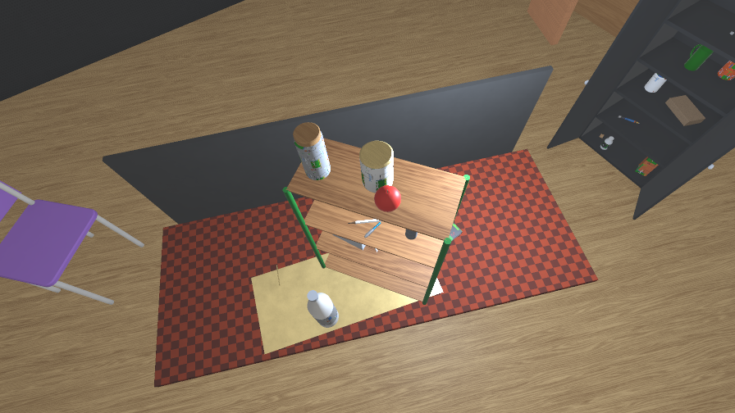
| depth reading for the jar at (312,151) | 0.77 m |
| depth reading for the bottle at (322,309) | 1.08 m |
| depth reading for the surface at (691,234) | 2.21 m |
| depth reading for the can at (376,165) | 0.75 m |
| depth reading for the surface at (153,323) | 2.12 m |
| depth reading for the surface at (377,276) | 1.34 m |
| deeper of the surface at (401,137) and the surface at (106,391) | the surface at (106,391) |
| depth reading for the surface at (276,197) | 1.64 m |
